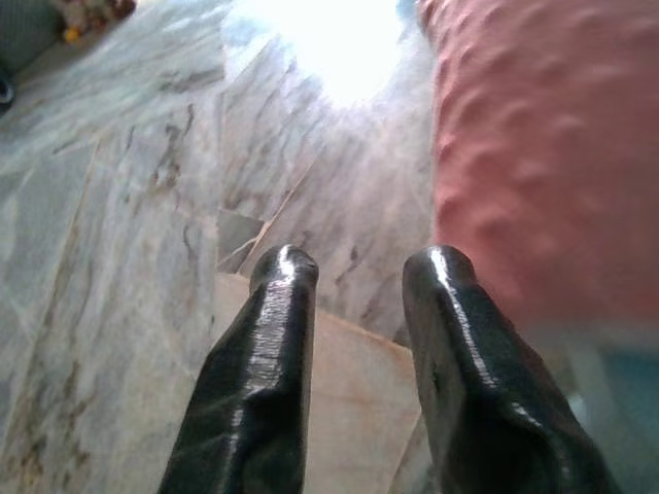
Find the distance between the marble floor at (124,205) and the camera. Measure in m.

It's roughly 0.826m from the lens.

Quick one: depth of the point at (484,233)? Measure in m.

Around 0.139m.

What distance is there between the point at (19,344) and the marble floor at (124,205)? Measure in m.

I'd say 0.301m.

Estimate the distance from the camera to the point at (19,344). Measure in m.

Roughly 0.718m from the viewpoint.

Compute the norm of the vector from the point at (484,233) to the point at (171,76). Measure in m.

It's about 1.092m.

Which is farther away in this picture, the point at (372,447) or the point at (512,181)?

It would be the point at (372,447).

From this vantage point, how far off is the point at (80,454)? Measure in m.

The point at (80,454) sits about 0.570m away.

